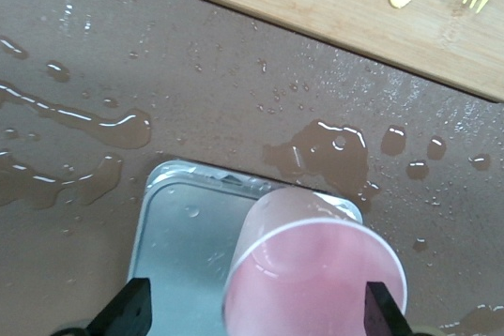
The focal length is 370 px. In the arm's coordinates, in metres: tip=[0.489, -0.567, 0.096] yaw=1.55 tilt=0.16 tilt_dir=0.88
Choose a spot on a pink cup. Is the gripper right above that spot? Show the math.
Pink cup: at (304, 263)
Spot straight below the gripper: (252, 244)
Gap right in the picture: about 0.032 m
Gap up in the picture: about -0.014 m
Picture right, in the arm's axes = (cos(yaw), sin(yaw)) = (cos(1.55), sin(1.55)) = (0.021, 1.000)
Picture up, in the arm's axes = (-sin(yaw), cos(yaw)) = (-1.000, 0.021)
Move = gap right * picture right + gap up * picture up = 0.032 * (0.021, 1.000) + (-0.014) * (-1.000, 0.021) = (0.015, 0.032) m
Goal = tip + move = (0.489, -0.567) + (0.015, 0.032) = (0.504, -0.535) m
Distance to move = sqrt(0.015^2 + 0.032^2) = 0.035 m
Lined up (within 0.02 m)? 0.035 >= 0.02, so no
